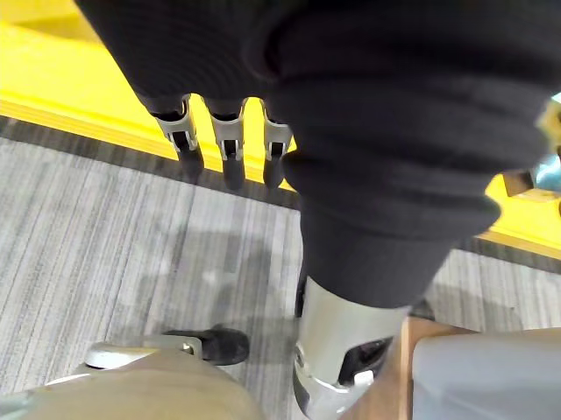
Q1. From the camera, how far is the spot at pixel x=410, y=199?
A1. Its depth is about 6.2cm.

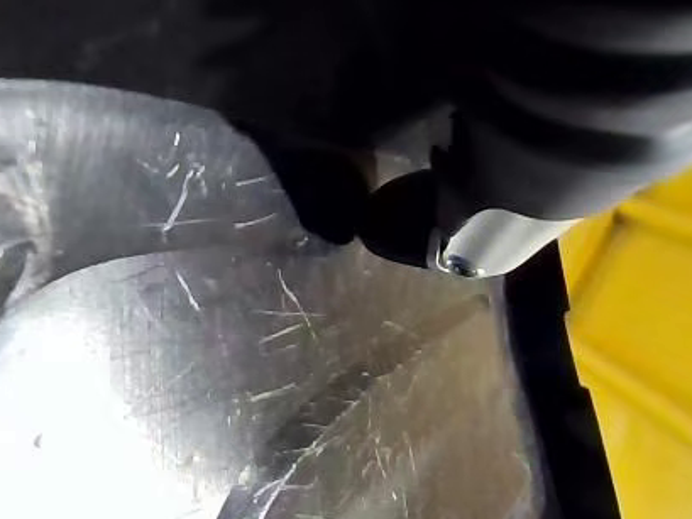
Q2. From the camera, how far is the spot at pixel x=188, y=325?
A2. Its depth is about 8.3cm.

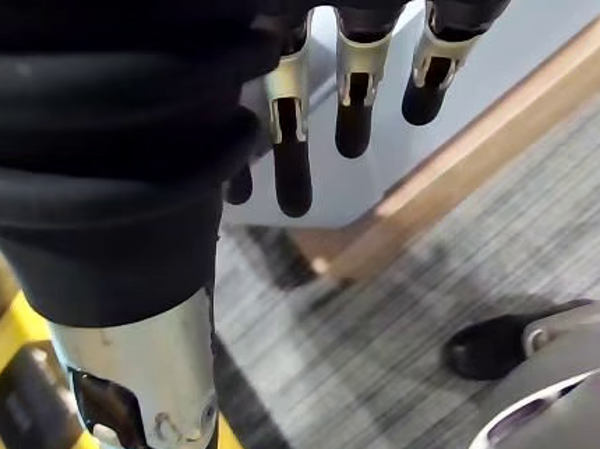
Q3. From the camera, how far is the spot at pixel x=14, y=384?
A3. Its depth is about 47.5cm.

